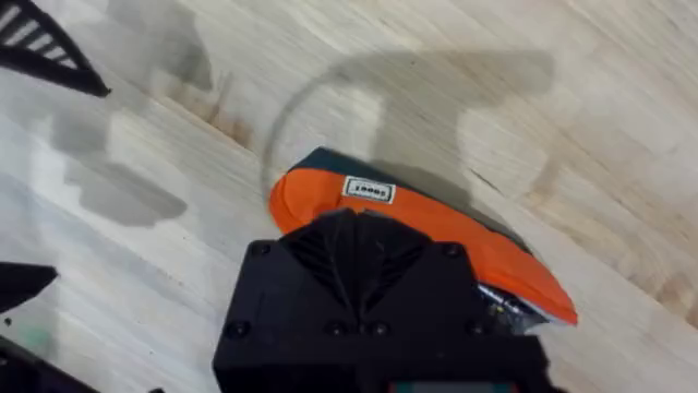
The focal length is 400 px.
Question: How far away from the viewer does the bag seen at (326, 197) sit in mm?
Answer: 277 millimetres.

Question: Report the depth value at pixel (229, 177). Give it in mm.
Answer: 332 millimetres.

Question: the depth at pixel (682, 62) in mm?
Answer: 297 millimetres.

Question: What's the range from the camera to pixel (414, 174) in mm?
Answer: 325 millimetres.

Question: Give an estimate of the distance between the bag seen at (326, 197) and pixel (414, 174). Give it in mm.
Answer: 86 millimetres.

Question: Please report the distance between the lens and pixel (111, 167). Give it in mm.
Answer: 335 millimetres.

